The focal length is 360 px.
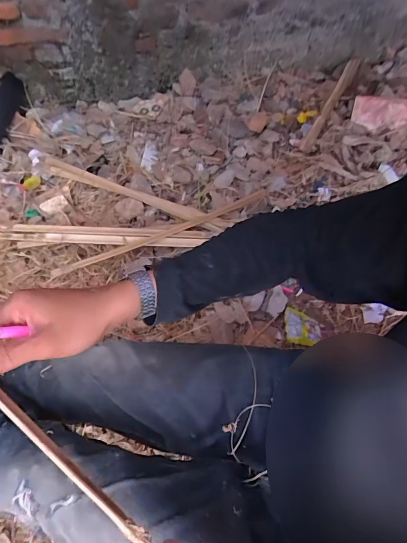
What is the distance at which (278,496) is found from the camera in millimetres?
419

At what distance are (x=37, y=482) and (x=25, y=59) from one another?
3.865 feet

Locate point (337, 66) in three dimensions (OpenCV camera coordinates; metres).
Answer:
(0.532, -0.815, 1.426)

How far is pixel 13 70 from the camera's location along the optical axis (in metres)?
1.113

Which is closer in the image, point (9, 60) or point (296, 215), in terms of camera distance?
point (296, 215)

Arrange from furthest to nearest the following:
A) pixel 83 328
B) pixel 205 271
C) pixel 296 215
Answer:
1. pixel 296 215
2. pixel 205 271
3. pixel 83 328

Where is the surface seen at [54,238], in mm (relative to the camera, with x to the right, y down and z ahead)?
(-374, -83, 899)

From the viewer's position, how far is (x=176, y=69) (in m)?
1.244

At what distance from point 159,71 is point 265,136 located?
17.37 inches

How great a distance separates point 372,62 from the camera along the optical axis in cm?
147.3

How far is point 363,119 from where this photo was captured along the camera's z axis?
47.80 inches

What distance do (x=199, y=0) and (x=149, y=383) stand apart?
1.185m

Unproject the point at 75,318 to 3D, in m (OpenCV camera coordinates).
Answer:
(-0.119, 0.044, 0.334)

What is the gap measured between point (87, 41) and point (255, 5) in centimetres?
56.5

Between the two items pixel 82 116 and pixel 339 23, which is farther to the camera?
pixel 339 23

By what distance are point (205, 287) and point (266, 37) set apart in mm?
1228

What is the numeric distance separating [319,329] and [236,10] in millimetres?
1067

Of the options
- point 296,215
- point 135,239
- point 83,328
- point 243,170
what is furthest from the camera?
point 243,170

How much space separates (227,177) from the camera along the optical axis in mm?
1069

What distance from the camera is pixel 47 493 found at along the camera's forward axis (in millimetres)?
419

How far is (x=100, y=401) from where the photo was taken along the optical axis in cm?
56.1

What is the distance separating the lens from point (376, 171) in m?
1.069

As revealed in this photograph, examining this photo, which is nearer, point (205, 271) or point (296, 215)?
point (205, 271)
